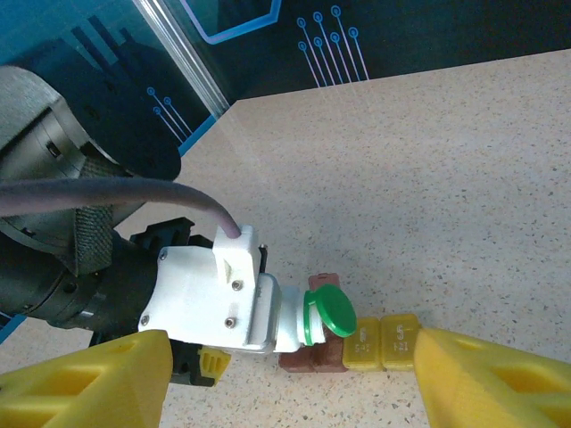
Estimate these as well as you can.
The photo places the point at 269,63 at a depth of 72.1 cm.
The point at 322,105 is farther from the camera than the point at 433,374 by 54.9 cm.
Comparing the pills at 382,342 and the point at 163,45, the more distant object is the point at 163,45.
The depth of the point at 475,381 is 6.5 cm.
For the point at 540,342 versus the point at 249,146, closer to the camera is the point at 540,342.
